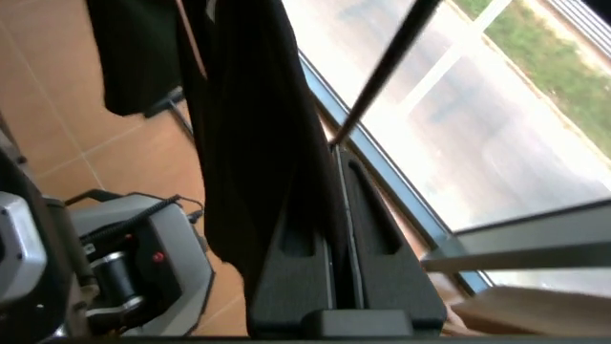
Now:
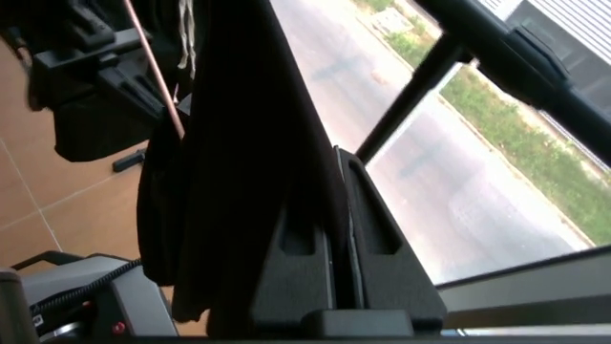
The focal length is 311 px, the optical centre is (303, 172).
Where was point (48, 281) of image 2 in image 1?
[94, 215]
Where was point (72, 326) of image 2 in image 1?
[118, 254]
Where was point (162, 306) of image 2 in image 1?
[194, 239]
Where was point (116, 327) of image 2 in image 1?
[156, 256]
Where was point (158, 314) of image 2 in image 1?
[191, 247]
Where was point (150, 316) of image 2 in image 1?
[184, 248]
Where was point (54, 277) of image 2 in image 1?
[100, 212]
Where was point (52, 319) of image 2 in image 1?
[102, 247]
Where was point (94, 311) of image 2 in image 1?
[136, 243]
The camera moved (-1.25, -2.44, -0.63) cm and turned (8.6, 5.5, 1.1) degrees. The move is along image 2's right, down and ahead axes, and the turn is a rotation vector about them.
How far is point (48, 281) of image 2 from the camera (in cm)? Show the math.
Same point in image 1: (94, 215)
Lens distortion: small
Corrected for the turn = (94, 215) rotated by (-8.6, -5.5, -1.1) degrees = (40, 274)
Shift in x = 40 - 48 = -8 px, too small to triangulate
Depth ≈ 84.6 cm
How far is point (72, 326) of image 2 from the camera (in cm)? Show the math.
Same point in image 1: (118, 254)
Lens distortion: small
Corrected for the turn = (118, 254) rotated by (-8.6, -5.5, -1.1) degrees = (65, 318)
Shift in y = 318 - 326 = -8 px, too small to triangulate
Depth ≈ 83.3 cm
